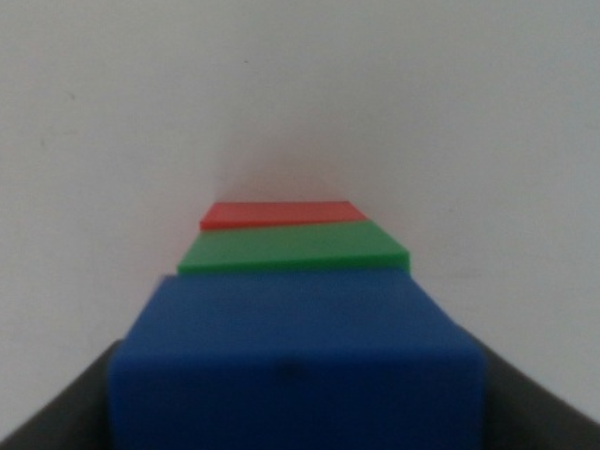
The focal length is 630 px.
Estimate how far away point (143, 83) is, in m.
0.226
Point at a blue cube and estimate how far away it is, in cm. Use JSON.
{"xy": [295, 373], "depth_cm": 9.3}
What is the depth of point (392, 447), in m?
0.093
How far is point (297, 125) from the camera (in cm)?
23.2
